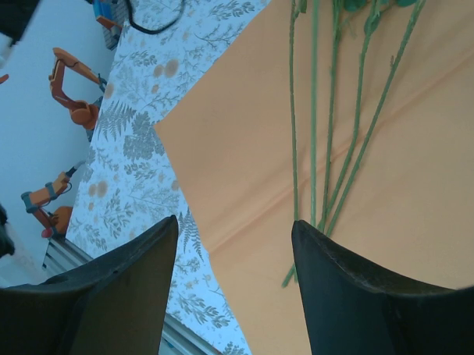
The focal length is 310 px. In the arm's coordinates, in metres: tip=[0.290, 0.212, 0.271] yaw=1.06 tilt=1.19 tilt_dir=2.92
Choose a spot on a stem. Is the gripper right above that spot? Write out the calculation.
Stem: at (358, 161)
Where the gripper would land: (365, 243)
Gap right in the picture ~ 0.001 m
Gap up in the picture ~ 0.097 m
Picture right, in the arm's axes = (cos(yaw), sin(yaw)) = (cos(1.06), sin(1.06)) = (0.489, 0.872)
Picture up, in the arm's axes = (-sin(yaw), cos(yaw)) = (-0.872, 0.489)
Move = gap right * picture right + gap up * picture up = 0.001 * (0.489, 0.872) + 0.097 * (-0.872, 0.489) = (-0.084, 0.048) m
Target = tip + move = (0.290, 0.212) + (-0.084, 0.048) = (0.206, 0.260) m
Distance to move = sqrt((-0.084)**2 + 0.048**2) = 0.097 m
Lined up (within 0.02 m)? 0.097 >= 0.02, so no
